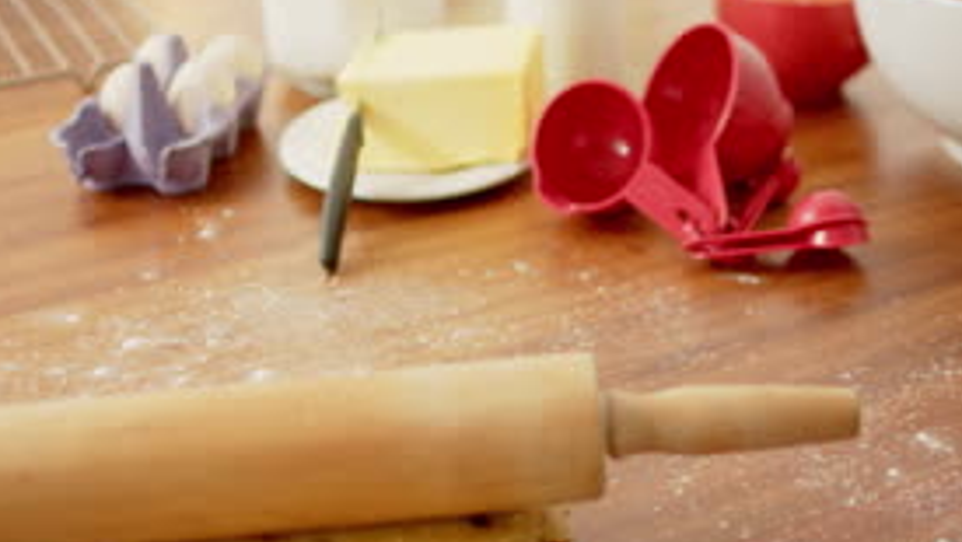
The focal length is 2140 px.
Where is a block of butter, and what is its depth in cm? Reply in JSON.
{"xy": [446, 96], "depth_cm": 115.6}
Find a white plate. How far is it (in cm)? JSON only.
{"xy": [376, 187], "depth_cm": 116.2}
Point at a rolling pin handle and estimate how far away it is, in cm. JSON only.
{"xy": [729, 417], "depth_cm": 87.9}
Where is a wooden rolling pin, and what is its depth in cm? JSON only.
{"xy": [274, 459], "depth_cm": 86.8}
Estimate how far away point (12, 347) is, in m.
1.051
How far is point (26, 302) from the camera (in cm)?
109.0
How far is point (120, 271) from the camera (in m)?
1.116
